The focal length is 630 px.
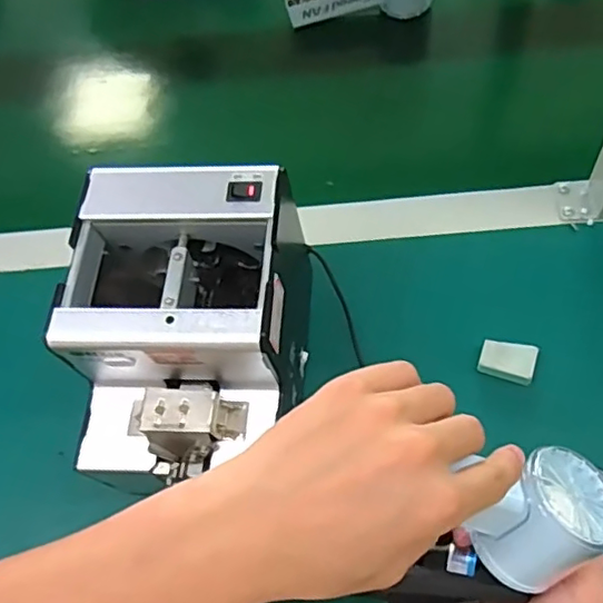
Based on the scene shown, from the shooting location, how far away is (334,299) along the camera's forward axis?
494 millimetres

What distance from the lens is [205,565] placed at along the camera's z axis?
0.25 m

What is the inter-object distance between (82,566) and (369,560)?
114mm

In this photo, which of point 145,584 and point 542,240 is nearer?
point 145,584

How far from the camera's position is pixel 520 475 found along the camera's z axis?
0.980 ft

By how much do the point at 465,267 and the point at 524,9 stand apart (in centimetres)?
48.5

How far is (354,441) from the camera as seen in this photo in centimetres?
25.4

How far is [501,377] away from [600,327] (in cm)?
9.7

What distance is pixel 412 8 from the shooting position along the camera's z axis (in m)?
0.65

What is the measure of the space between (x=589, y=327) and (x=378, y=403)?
296 millimetres

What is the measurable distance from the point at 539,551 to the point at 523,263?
274 mm

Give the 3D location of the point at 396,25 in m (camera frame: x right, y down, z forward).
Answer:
(0.102, -0.295, 0.674)

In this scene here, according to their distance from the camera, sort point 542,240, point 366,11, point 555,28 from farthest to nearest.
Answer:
point 555,28 → point 366,11 → point 542,240

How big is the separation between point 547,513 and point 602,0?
0.68 m

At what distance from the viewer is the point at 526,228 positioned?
52.6cm

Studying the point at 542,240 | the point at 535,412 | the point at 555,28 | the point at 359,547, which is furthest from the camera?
the point at 555,28

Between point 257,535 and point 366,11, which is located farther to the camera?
point 366,11

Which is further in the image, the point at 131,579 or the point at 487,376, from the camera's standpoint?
the point at 487,376

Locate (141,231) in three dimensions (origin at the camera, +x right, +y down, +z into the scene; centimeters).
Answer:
(-10.3, -4.5, 42.1)

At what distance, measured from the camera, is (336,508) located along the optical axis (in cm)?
24.5

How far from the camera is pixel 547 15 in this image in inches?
31.52

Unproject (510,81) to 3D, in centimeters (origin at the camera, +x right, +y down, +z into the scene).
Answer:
(30.7, -32.3, 91.2)

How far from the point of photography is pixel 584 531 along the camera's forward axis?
0.29 metres
